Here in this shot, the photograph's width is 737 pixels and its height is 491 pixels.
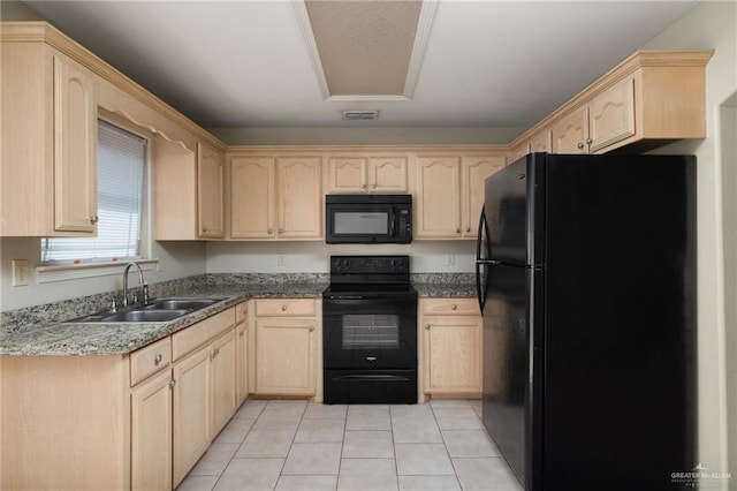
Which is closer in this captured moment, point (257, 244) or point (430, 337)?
point (430, 337)

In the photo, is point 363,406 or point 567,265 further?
point 363,406

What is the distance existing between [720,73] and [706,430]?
1.62 meters

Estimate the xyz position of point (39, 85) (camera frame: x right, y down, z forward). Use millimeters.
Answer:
(-1285, -623, 1378)

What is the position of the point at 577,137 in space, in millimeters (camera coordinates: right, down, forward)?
(1225, -631, 2066)

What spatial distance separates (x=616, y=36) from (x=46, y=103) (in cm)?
270

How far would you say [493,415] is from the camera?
2121 millimetres

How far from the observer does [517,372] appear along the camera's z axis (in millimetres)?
1784

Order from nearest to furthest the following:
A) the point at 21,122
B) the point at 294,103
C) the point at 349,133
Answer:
the point at 21,122, the point at 294,103, the point at 349,133

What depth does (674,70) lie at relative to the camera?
1614 mm

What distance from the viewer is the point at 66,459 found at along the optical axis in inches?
53.6

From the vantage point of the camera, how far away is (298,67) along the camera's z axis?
217 centimetres

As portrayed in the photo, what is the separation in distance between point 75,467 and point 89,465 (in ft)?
0.17

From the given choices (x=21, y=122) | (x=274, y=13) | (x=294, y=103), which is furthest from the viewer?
(x=294, y=103)

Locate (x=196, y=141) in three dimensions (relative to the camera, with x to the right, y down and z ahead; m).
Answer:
(-1.29, -0.78, 2.64)

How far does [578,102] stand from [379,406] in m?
2.46

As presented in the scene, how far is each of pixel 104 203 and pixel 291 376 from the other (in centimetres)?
178

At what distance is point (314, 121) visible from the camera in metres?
3.17

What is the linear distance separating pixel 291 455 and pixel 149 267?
1640mm

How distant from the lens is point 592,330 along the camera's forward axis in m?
1.64

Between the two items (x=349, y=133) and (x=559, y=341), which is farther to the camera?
(x=349, y=133)

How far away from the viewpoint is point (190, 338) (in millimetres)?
1879

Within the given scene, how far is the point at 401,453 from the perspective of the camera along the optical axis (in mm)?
2133
